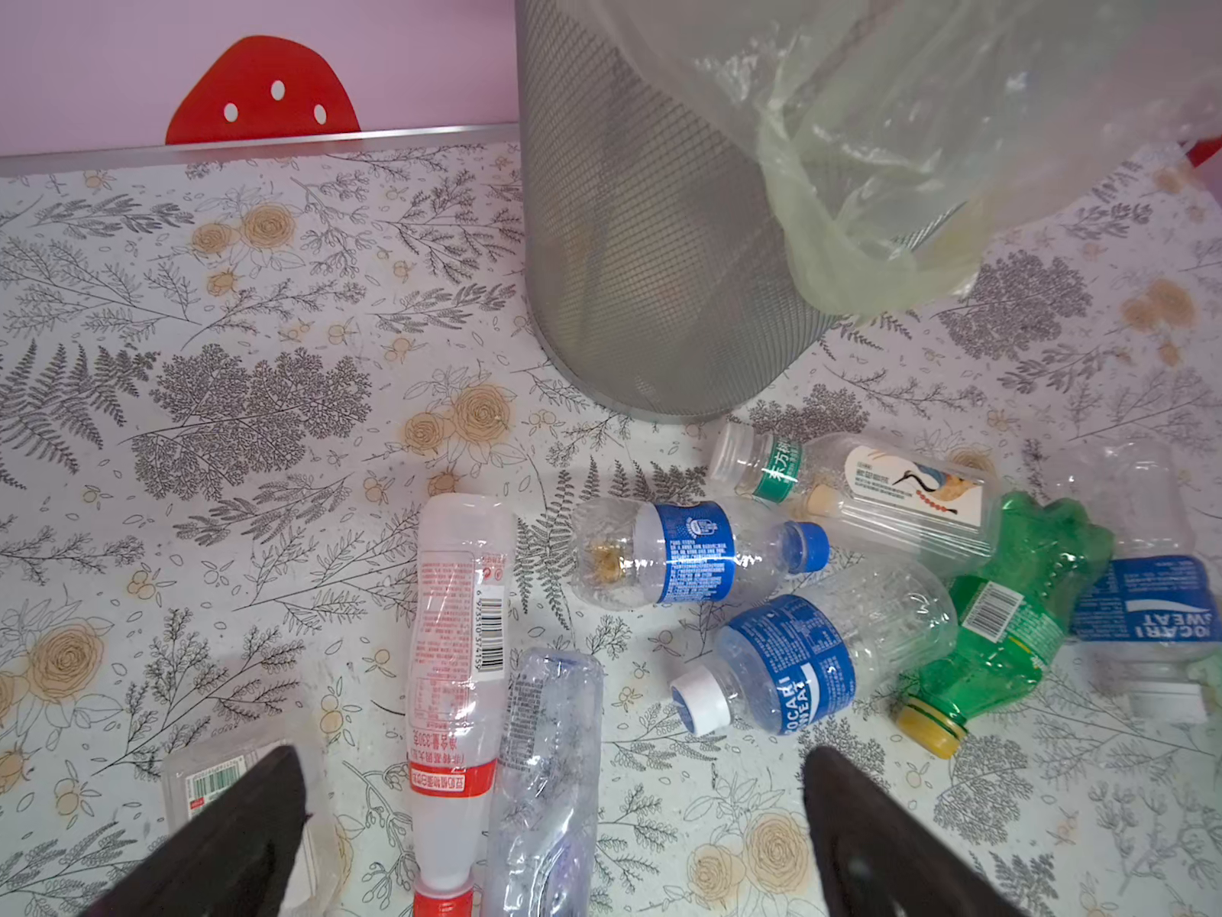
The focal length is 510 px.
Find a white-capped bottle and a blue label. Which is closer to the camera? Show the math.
White-capped bottle: pixel (821, 644), depth ≈ 27.4 cm
Blue label: pixel (1152, 603), depth ≈ 30.6 cm
Depths: 27.4 < 30.6
Closer: white-capped bottle
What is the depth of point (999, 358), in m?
0.419
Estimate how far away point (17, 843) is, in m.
0.271
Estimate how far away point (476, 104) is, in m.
0.449
